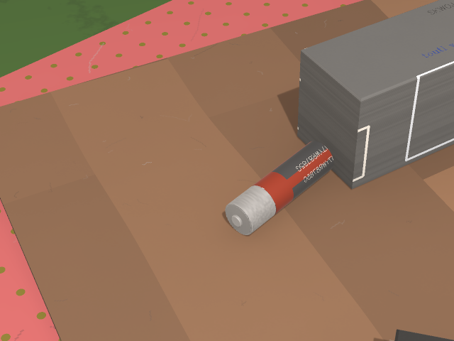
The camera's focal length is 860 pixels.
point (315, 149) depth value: 0.346 m.
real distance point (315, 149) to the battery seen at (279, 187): 0.026 m.
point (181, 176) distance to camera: 0.357 m.
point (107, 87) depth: 0.404 m.
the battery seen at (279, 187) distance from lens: 0.331 m.
